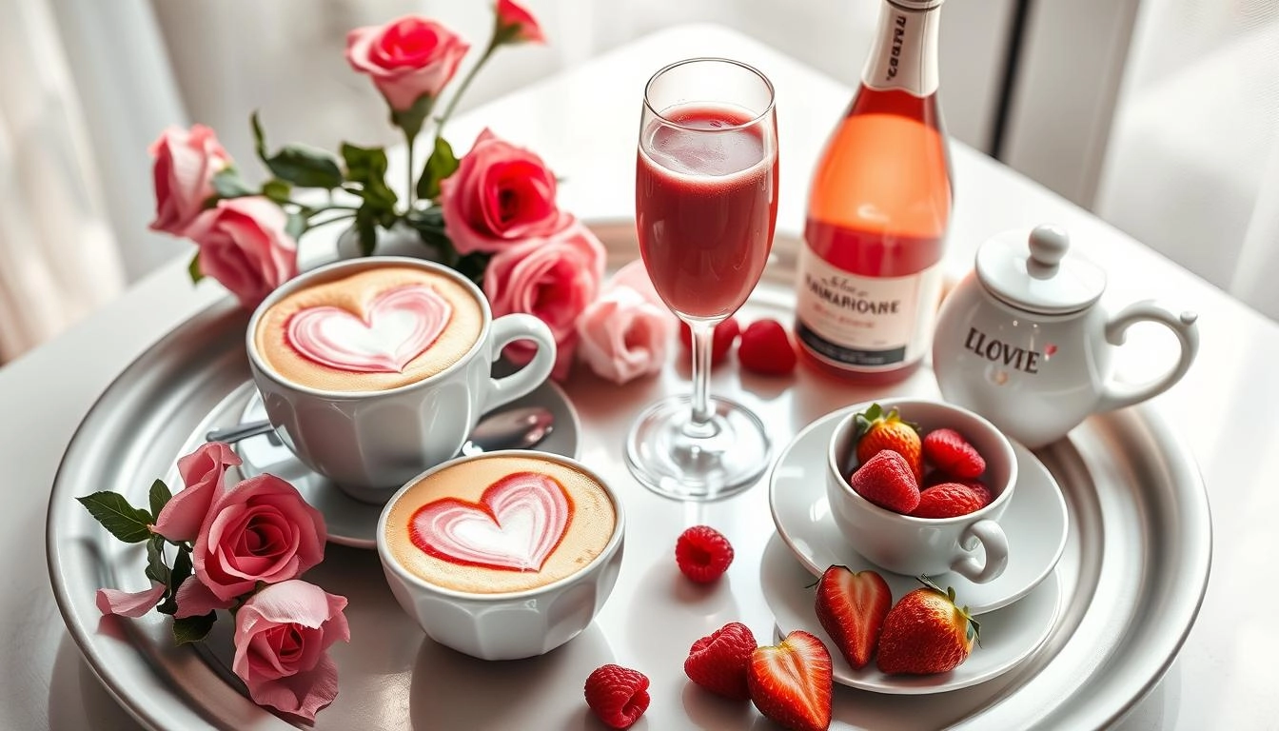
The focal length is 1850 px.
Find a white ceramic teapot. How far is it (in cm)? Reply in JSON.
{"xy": [1040, 338], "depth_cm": 76.0}
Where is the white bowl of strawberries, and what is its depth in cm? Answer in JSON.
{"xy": [922, 486], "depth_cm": 73.4}
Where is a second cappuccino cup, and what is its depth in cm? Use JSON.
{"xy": [383, 366], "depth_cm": 74.0}
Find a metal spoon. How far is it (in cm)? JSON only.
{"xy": [479, 442], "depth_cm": 79.6}
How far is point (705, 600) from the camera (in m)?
0.736
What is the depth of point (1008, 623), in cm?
70.8
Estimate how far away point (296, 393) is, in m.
0.719
